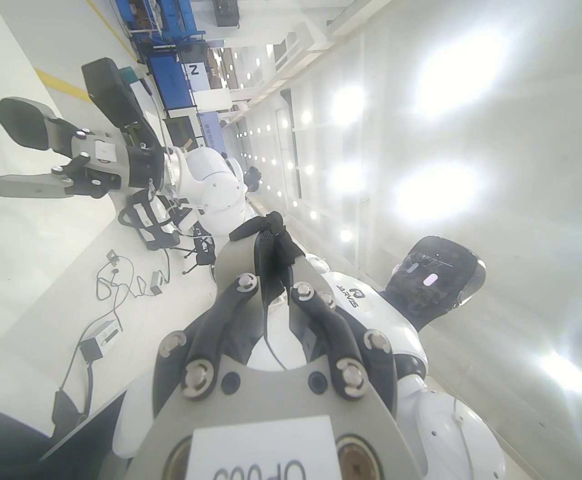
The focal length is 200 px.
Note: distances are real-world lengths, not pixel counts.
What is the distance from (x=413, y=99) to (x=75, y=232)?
457.7 cm

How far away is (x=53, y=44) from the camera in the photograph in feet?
5.847

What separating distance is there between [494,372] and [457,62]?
466.0 cm

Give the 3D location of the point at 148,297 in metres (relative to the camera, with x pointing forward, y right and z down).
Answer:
(2.034, -1.318, 0.597)

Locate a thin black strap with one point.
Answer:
(274,354)

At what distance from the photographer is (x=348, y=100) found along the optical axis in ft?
14.644

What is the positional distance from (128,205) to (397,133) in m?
4.375

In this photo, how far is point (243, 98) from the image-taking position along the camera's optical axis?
6.515m

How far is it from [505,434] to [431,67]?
5.804m

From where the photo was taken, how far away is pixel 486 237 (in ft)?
9.595

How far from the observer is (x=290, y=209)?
7.546 metres

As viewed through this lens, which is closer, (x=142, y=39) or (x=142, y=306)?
(x=142, y=306)

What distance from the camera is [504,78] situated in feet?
8.129

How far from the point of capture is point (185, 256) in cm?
354.1

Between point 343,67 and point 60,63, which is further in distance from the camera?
point 343,67

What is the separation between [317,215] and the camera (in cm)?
634.7

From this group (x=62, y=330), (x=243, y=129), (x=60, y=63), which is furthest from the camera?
(x=243, y=129)

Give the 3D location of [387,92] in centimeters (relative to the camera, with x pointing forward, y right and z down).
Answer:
(372.0, 197.4, -267.3)
